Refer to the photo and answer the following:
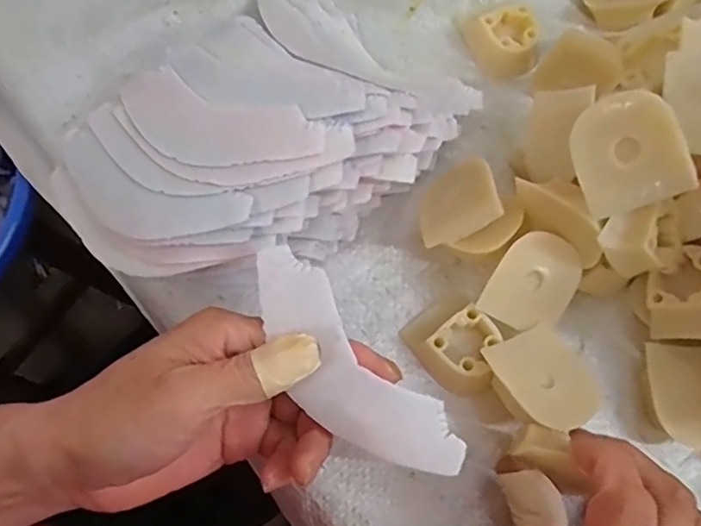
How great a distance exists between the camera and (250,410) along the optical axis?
247 mm

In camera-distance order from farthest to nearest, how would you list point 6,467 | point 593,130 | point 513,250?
point 513,250
point 593,130
point 6,467

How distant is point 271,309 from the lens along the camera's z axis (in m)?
0.227

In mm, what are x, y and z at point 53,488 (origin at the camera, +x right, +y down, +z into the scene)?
(-113, 86, 211)

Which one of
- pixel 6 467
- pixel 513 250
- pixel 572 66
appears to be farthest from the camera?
pixel 572 66

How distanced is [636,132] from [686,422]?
13.3cm

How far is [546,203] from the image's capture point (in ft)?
0.871

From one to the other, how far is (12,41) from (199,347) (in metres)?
0.226

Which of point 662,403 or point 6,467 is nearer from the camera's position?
point 6,467

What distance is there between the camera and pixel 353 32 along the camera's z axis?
13.14 inches

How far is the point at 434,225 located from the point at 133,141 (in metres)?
0.146

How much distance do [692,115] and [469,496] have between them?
18.9 cm

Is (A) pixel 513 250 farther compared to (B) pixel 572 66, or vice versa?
(B) pixel 572 66

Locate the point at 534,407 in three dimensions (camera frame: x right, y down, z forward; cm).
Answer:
(7.9, 6.2, 25.2)

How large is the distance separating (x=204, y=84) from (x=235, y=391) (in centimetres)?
14.2

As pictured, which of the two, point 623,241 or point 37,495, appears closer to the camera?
point 37,495

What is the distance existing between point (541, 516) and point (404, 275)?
0.123m

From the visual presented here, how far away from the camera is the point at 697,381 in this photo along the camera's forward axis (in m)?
0.275

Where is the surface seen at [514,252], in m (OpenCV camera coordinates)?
(0.075, -0.005, 0.270)

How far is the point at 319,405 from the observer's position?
8.96 inches

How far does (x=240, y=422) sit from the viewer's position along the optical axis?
0.810 feet

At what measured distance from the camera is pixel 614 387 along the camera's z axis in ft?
0.928

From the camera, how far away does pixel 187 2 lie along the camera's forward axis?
326mm
